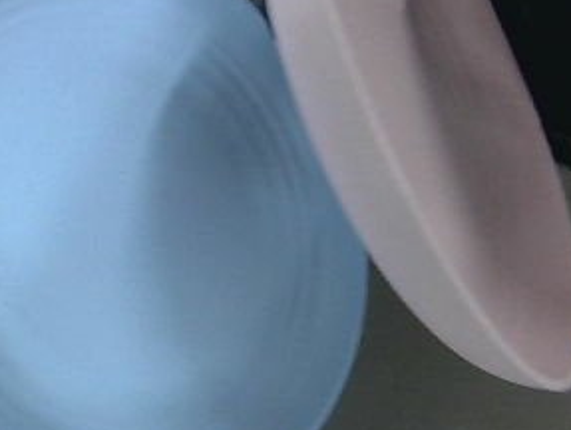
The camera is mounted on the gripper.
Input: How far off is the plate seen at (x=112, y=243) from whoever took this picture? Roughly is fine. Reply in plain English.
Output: Around 35cm.
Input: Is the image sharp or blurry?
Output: Blurry
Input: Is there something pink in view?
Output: Yes, a pale pink dish-like object is on the right.
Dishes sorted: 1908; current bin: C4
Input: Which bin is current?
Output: Bin C4
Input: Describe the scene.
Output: A round, light blue object like a plate or bowl fills the left side. A pale pink dish-like object with a raised rim is tilted beside it on the right. Behind them is a dark grey surface, with a black area in the upper right corner.
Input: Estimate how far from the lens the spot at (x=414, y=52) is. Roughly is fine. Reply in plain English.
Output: The spot at (x=414, y=52) sits about 33cm away.
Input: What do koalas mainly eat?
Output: Eucalyptus leaves
